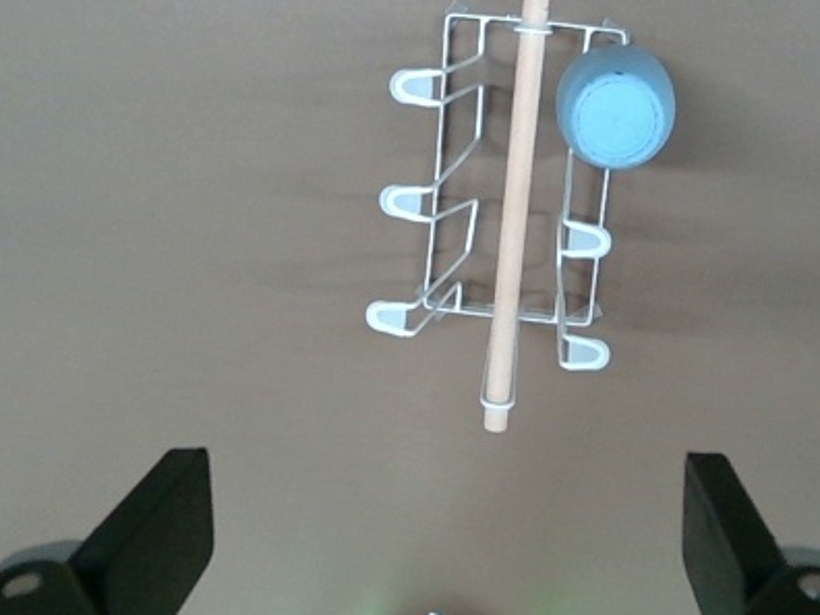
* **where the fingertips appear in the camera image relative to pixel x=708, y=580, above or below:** above
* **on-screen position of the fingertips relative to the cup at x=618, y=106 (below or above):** below
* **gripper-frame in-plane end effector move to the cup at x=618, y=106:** right by 7.6 cm; up by 8.7 cm
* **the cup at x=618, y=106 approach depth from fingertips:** 28.6 cm
